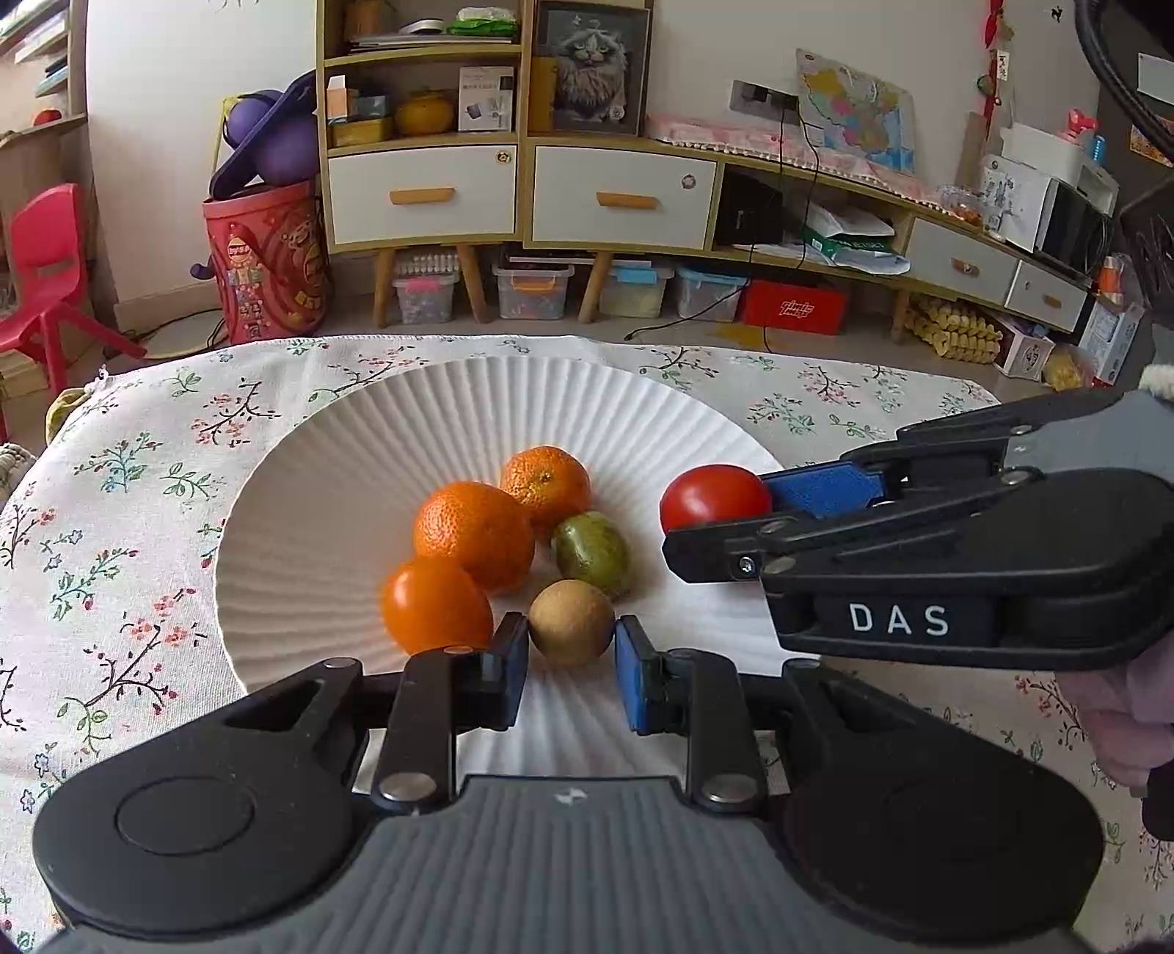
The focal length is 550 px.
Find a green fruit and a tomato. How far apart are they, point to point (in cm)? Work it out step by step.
Green fruit: at (593, 555), depth ≈ 18.8 cm
Tomato: at (712, 498), depth ≈ 16.8 cm
Offset across the image ≈ 4.2 cm
Depth offset = 18.8 − 16.8 = 2.0 cm
Distance = √(offset across the image² + depth offset²) = √(4.2² + 2.0²) = 4.7 cm
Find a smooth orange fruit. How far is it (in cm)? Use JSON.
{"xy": [437, 606], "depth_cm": 15.2}
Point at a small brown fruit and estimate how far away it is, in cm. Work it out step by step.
Location: (571, 622)
Edge pixels: (538, 649), (606, 595)
Apparent size = √((606 − 538)² + (649 − 595)²) = 87 px
Real size ≈ 2.5 cm
Distance from the camera = focal length × real size ÷ apparent size = 550 × 2.5 ÷ 87 = 15.8 cm
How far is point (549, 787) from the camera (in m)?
0.062
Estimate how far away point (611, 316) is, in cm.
118.2
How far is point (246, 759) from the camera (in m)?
0.058
